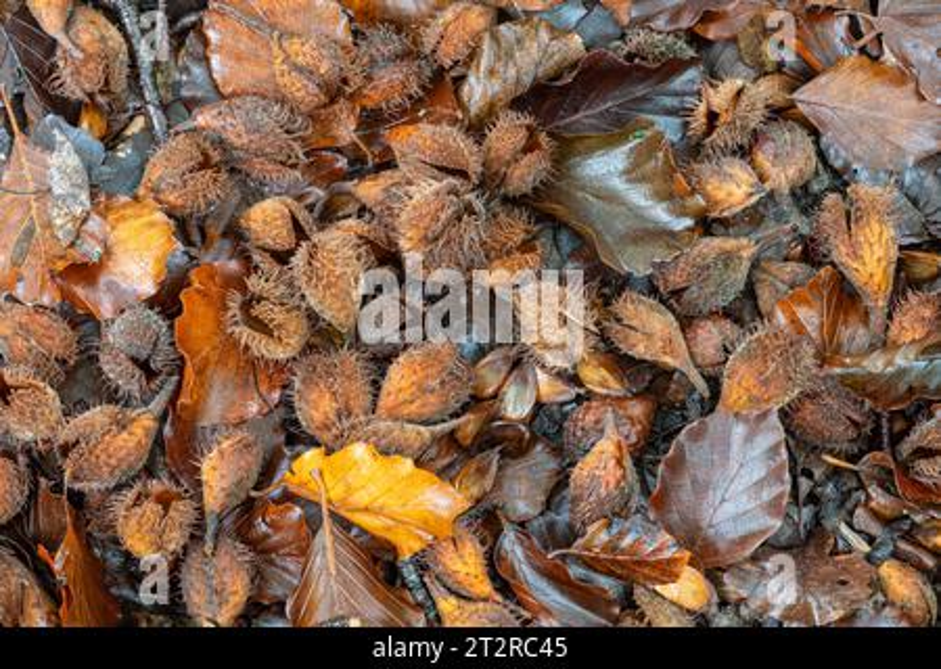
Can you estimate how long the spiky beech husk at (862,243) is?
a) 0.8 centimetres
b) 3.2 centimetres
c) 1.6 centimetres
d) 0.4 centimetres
b
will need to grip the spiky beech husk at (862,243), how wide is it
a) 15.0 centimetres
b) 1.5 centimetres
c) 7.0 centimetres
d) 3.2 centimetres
b
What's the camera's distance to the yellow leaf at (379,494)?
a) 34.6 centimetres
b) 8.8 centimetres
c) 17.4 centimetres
a
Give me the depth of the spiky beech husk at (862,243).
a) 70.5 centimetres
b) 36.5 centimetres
b
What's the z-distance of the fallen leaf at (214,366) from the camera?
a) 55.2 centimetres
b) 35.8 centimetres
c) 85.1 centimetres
b
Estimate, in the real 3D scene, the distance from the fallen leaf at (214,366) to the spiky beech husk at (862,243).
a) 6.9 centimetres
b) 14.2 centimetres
b
